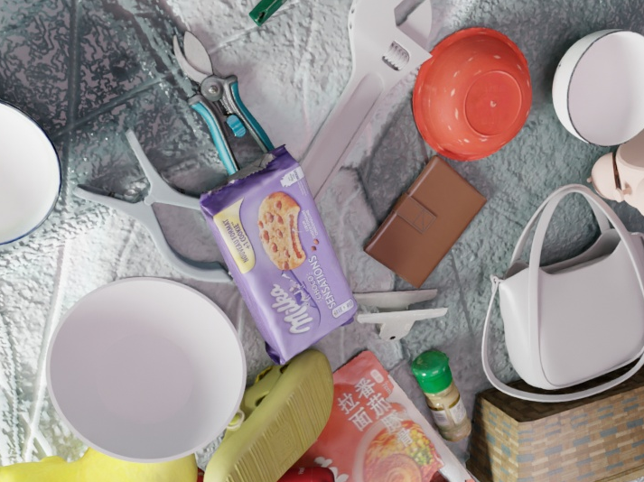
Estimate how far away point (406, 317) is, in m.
0.852
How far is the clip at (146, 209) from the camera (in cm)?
74.7
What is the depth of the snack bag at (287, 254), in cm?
76.7
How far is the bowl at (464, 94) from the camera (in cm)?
80.4
